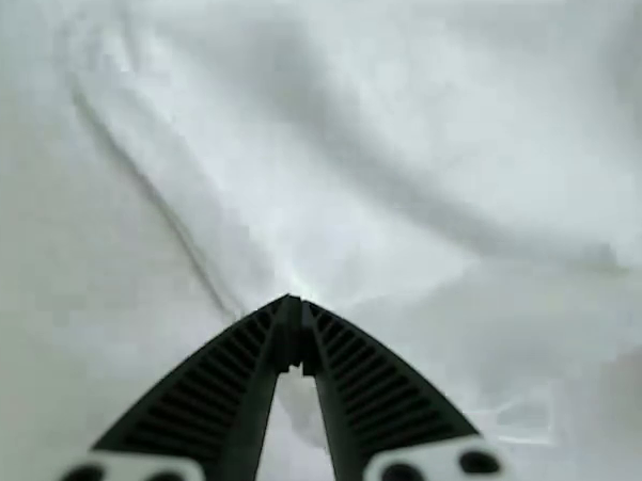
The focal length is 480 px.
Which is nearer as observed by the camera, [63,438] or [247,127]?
[247,127]

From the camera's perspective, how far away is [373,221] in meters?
0.137

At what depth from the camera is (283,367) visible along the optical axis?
119 mm

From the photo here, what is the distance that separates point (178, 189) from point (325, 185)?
4.2 centimetres

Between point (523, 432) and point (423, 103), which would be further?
point (523, 432)

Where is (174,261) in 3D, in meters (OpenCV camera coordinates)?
(-0.044, 0.006, 0.145)

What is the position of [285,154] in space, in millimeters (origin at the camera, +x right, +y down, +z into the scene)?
(-10, -24, 133)

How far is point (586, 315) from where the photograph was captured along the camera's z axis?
0.142 metres

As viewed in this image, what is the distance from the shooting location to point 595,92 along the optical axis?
0.401ft

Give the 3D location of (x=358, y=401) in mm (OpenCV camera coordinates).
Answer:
(7, 30, 90)

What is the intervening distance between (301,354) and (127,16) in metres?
0.097

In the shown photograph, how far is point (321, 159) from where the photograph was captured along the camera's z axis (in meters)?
0.132

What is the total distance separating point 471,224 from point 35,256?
130mm

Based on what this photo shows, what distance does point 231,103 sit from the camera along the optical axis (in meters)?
0.129

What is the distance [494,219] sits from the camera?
0.134 meters

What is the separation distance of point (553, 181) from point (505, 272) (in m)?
0.028

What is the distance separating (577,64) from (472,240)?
2.02 inches

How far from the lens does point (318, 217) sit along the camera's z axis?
13.8 cm

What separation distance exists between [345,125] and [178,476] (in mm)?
91

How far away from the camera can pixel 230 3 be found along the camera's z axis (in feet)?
0.398

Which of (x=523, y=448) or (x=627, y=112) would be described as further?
(x=523, y=448)
